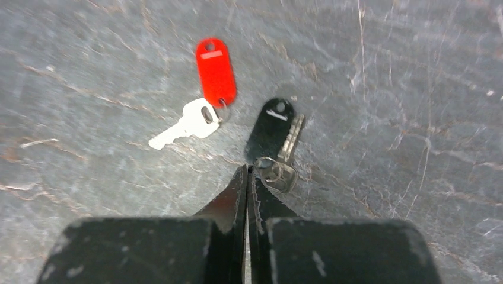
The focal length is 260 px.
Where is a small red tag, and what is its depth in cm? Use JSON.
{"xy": [212, 54], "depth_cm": 17.5}
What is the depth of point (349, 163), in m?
0.162
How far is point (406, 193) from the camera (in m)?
0.156
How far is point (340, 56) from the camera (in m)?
0.164
